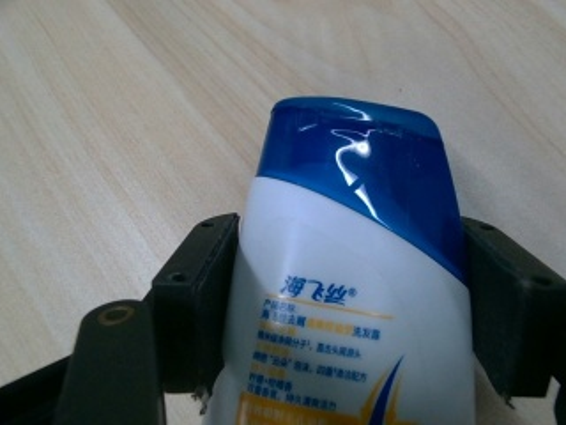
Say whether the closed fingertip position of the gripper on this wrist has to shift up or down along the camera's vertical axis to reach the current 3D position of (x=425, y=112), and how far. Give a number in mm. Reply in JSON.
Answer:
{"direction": "up", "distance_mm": 38}

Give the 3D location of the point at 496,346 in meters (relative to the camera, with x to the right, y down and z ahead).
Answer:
(0.040, 0.025, 0.070)

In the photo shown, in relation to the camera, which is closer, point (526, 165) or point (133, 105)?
point (526, 165)

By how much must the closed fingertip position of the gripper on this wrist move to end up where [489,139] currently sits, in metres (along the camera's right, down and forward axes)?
(0.047, -0.029, 0.001)

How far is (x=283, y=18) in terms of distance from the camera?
0.134 m

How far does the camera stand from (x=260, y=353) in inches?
2.54

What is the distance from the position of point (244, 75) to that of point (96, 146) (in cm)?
5.8

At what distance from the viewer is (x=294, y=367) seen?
0.062m

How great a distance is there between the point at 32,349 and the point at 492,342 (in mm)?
134

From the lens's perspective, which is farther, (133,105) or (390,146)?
(133,105)

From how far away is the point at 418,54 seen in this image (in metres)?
0.122

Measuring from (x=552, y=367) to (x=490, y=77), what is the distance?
0.289 feet

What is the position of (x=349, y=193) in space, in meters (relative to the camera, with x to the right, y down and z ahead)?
(0.012, -0.003, 0.069)

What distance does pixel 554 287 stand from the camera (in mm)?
60

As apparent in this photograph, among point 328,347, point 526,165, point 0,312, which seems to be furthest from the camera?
point 0,312

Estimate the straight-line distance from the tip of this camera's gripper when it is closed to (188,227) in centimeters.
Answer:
4.7

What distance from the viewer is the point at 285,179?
2.92 inches

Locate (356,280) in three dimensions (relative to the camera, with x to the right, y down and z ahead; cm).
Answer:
(1.2, 1.1, 6.4)

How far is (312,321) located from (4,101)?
0.153 m

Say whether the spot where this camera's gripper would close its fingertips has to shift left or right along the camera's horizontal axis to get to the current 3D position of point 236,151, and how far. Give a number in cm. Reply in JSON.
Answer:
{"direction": "left", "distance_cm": 3.0}

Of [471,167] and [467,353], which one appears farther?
[471,167]

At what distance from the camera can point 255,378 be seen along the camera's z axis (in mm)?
64

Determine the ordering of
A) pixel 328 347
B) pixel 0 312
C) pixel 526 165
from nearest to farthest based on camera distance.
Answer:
pixel 328 347 < pixel 526 165 < pixel 0 312

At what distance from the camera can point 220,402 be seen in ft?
0.222

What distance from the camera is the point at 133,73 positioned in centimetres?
14.2

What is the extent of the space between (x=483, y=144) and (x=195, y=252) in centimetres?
9.0

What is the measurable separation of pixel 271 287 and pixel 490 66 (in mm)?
102
